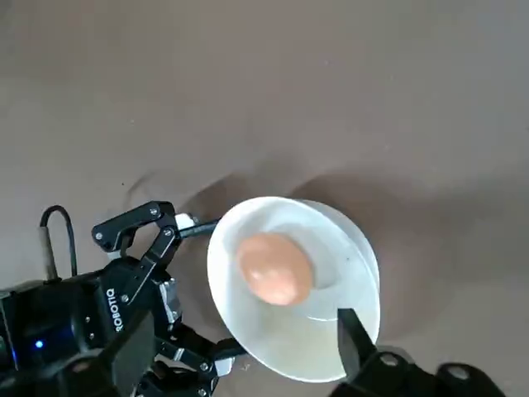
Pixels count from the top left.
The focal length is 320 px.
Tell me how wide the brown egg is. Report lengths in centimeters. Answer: roughly 4 centimetres
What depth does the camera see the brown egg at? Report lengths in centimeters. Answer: roughly 19 centimetres
